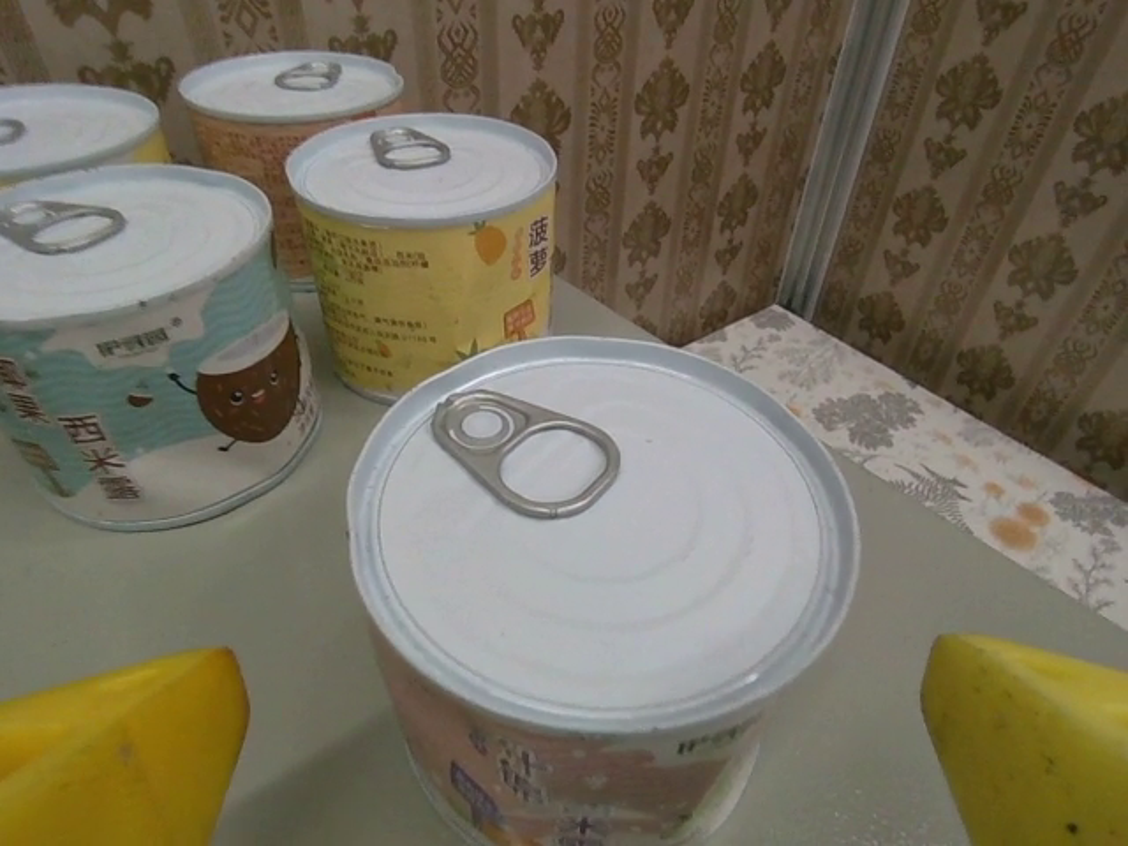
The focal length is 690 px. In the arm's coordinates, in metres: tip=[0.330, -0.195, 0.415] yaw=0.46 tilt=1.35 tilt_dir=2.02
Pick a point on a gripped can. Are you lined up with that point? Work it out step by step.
Gripped can: pixel (425, 207)
Going straight down, the gripper lands at: (583, 675)
Offset right in the picture ~ -0.039 m
Offset up in the picture ~ 0.122 m
Picture right, in the arm's axes = (cos(yaw), sin(yaw)) = (cos(0.46), sin(0.46)) = (0.896, 0.444)
Picture up, in the arm's axes = (-sin(yaw), cos(yaw)) = (-0.444, 0.896)
Move = offset right * picture right + offset up * picture up = -0.039 * (0.896, 0.444) + 0.122 * (-0.444, 0.896) = (-0.089, 0.092) m
Goal = tip + move = (0.330, -0.195) + (-0.089, 0.092) = (0.241, -0.103) m
Distance to move = sqrt((-0.089)**2 + 0.092**2) = 0.128 m
Lined up (within 0.02 m)? 0.128 >= 0.02, so no
